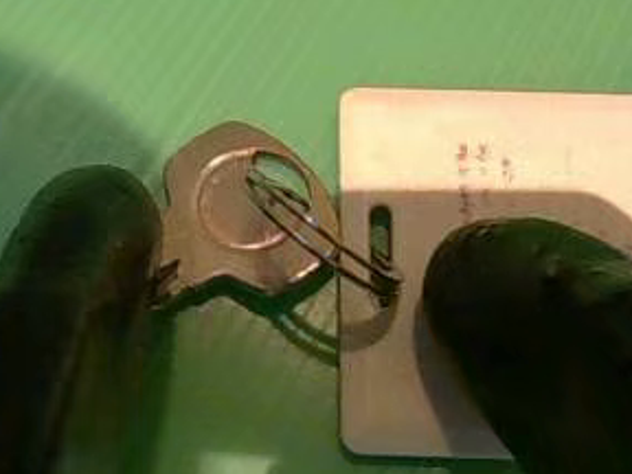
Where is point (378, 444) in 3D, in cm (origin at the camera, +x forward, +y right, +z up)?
(10.4, 0.7, -2.4)

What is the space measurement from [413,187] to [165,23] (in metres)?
0.04

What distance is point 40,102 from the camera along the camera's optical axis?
12.3 centimetres

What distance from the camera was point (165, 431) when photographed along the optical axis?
105mm

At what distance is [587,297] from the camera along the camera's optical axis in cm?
7.8

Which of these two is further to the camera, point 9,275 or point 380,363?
point 380,363

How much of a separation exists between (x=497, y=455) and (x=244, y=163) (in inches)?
1.83

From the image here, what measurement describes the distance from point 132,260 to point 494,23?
0.223ft

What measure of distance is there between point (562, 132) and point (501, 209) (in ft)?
0.05

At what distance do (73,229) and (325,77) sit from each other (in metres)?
0.05

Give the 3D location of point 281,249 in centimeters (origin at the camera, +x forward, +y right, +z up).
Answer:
(11.1, -0.4, -0.1)

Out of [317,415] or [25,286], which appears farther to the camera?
[317,415]

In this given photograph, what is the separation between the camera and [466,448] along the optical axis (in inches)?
4.12

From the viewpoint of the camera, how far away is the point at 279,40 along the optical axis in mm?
127

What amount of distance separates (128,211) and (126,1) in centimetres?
4.7

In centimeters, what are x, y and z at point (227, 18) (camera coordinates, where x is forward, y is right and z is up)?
(12.8, -1.3, 3.2)

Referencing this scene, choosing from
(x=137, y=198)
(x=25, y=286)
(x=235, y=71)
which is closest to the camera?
(x=25, y=286)

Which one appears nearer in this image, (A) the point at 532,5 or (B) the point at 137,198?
(B) the point at 137,198

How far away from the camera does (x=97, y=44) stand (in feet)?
0.41

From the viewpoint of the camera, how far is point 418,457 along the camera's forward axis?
0.345 feet

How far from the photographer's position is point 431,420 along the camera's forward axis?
0.347 feet

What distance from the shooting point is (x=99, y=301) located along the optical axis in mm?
75

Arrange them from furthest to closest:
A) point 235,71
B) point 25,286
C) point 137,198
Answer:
point 235,71 → point 137,198 → point 25,286
